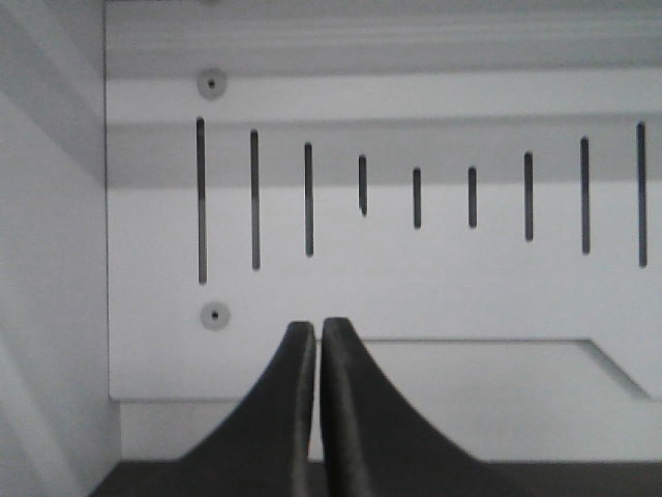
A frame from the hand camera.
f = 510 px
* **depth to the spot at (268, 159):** 940 mm
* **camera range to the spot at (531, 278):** 927 mm
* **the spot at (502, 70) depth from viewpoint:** 919 mm
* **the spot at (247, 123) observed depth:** 941 mm
